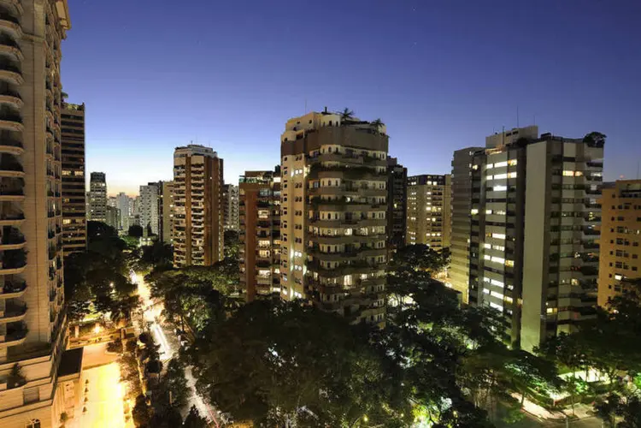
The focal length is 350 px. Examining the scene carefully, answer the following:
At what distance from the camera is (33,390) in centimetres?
3328

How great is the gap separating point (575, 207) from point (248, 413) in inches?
2000

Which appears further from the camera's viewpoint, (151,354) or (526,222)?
(526,222)

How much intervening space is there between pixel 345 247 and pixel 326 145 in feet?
47.0

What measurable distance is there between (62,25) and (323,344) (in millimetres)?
53511

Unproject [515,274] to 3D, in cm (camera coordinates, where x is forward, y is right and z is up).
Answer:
(5356, 3003, -927)

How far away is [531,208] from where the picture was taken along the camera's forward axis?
51.5 m

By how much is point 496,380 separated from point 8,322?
4742cm

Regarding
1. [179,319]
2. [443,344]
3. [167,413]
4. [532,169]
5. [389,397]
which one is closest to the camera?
[389,397]

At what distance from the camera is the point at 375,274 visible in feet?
163

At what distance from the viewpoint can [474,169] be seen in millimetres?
63375

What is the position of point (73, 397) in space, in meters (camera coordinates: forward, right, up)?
(40.69, -28.80, -21.42)

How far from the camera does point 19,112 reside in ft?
111

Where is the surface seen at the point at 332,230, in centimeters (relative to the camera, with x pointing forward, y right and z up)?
(4691, 155, -224)

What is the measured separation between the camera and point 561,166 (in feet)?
164

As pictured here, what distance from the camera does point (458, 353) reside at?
3884 centimetres

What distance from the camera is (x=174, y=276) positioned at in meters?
77.7

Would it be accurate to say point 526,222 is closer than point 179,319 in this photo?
Yes

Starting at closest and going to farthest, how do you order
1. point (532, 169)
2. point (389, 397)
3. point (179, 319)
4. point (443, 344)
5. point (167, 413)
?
1. point (389, 397)
2. point (167, 413)
3. point (443, 344)
4. point (532, 169)
5. point (179, 319)

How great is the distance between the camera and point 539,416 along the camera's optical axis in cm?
3747

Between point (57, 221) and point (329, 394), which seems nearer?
point (329, 394)

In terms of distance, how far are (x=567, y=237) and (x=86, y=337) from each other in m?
77.0

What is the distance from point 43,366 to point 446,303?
61.6 meters
